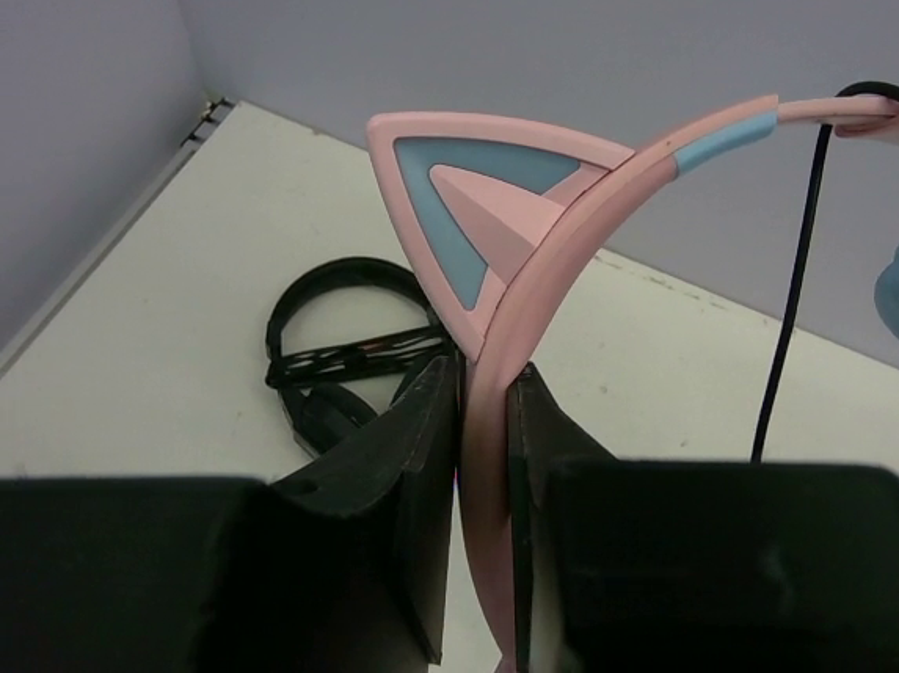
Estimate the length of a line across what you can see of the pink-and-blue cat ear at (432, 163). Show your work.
Actual span: about 4.1 cm
Edge pixels: (374, 119), (538, 245)
Apparent span = sqrt((538 - 374)^2 + (245 - 119)^2) = 207 px
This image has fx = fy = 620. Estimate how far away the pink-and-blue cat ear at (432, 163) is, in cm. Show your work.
Distance = focal length * actual span / apparent span = 620 * 4.1 / 207 = 12.3 cm
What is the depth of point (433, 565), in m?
0.098
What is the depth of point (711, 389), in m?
0.611
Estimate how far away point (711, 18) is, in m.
0.438
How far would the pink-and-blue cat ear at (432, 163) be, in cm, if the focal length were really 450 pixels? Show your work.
Distance = focal length * actual span / apparent span = 450 * 4.1 / 207 = 8.9 cm
